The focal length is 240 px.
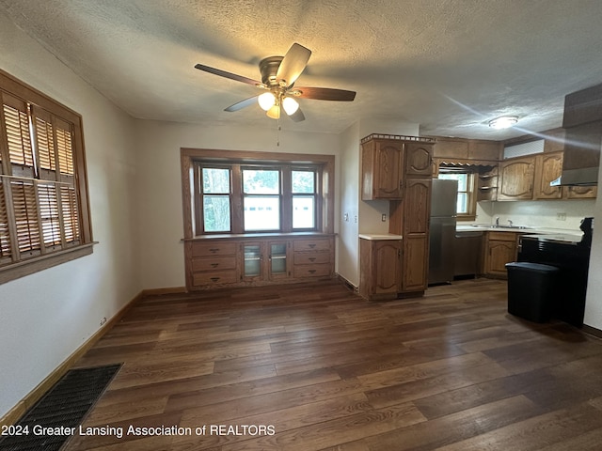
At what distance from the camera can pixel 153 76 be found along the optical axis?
223cm

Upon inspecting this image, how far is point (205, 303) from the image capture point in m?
3.25

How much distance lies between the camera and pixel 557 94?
8.71ft

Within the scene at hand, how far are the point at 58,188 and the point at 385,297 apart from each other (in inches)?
146

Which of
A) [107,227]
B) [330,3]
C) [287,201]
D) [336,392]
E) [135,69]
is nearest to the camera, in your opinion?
[330,3]

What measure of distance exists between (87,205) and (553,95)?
16.5 feet

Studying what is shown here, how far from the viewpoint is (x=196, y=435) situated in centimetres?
140

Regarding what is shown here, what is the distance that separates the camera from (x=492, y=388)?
1.75 metres

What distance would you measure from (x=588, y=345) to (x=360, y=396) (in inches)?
93.7

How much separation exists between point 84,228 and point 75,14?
65.6 inches

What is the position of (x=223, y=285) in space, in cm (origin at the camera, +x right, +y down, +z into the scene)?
(-122, 94, 379)

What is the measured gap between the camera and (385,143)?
3.16 metres

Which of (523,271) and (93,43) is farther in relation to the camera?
(523,271)

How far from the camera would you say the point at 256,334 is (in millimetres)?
2484

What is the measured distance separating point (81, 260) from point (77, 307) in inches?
16.2

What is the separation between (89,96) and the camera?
2.38 m

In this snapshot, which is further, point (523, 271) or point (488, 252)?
point (488, 252)

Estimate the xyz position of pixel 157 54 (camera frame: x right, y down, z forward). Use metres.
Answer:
(-1.14, -1.35, 1.91)

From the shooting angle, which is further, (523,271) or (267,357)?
(523,271)

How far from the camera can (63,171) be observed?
2008 mm

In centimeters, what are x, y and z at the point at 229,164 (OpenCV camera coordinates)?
(-116, -99, 393)

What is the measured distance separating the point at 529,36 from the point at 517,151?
11.5ft

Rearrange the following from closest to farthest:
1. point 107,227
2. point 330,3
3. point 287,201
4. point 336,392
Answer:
point 330,3, point 336,392, point 107,227, point 287,201
